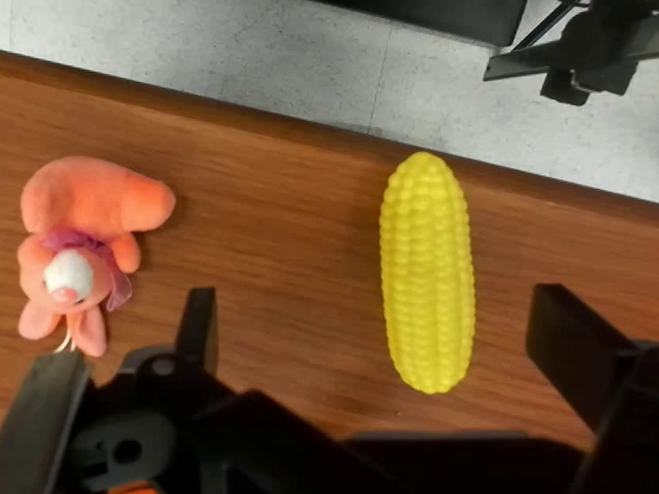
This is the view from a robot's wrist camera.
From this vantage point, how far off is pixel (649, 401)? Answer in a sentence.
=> The distance between the lens and pixel (649, 401) is 9.7 cm.
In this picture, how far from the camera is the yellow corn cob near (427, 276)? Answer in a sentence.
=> From the viewpoint of this photo, the yellow corn cob near (427, 276) is 20.4 cm away.
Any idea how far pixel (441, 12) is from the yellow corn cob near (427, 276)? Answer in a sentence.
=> Measured in 3D, the distance from pixel (441, 12) to the yellow corn cob near (427, 276) is 84.5 cm.
